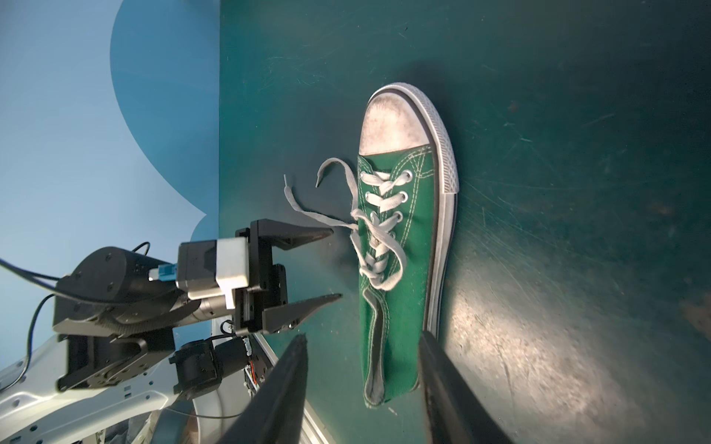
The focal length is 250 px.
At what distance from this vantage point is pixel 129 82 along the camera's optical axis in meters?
0.566

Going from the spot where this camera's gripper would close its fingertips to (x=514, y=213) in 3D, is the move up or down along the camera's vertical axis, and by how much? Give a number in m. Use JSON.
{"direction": "up", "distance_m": 0.044}

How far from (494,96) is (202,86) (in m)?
0.698

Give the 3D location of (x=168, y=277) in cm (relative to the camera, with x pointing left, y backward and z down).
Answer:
(16.3, -21.7, 6.0)

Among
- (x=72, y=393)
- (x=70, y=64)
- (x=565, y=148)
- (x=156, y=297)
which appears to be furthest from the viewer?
(x=70, y=64)

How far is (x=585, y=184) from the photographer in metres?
0.152

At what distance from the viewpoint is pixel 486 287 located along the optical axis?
0.197m

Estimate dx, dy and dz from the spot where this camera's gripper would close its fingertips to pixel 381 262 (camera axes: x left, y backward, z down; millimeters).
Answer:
(-21, -112, -6)

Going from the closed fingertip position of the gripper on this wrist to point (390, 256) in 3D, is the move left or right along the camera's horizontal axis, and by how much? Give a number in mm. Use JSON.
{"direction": "right", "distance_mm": 29}

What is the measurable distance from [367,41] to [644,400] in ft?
1.083

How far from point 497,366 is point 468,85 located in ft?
0.673

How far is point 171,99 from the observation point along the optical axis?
24.03 inches

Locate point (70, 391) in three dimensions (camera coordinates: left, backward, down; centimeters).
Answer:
(28.8, -25.3, 17.7)

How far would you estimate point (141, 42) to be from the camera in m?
0.562

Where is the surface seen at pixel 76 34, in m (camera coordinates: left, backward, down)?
(0.570, -0.507, -0.318)

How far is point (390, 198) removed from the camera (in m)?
0.207

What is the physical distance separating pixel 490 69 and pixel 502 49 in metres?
0.013

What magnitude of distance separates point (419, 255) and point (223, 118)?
0.609 m

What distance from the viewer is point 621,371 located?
0.145 meters

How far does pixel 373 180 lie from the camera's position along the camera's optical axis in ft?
0.716

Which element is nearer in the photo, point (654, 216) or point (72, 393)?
point (654, 216)

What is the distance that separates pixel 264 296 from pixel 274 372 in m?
0.195

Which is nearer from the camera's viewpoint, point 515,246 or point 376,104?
point 515,246

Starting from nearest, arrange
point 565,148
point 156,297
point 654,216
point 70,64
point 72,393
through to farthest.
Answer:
1. point 654,216
2. point 565,148
3. point 156,297
4. point 72,393
5. point 70,64

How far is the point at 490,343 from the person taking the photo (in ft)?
0.647

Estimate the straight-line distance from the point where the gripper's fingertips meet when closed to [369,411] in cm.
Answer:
27.5

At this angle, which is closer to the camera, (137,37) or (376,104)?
(376,104)
